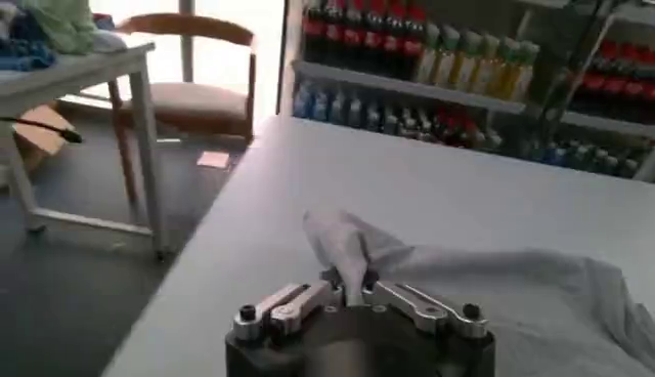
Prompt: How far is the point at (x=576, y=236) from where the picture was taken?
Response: 16.0 inches

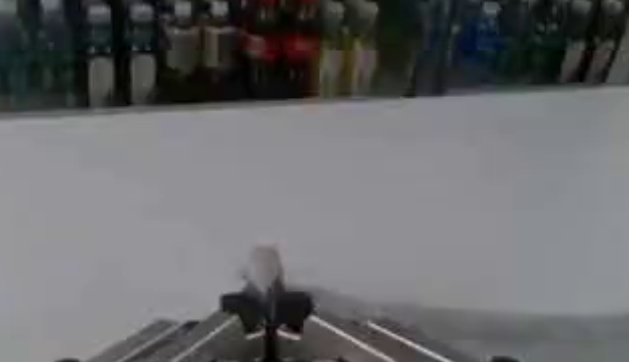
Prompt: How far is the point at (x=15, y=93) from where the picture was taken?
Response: 42.9 inches

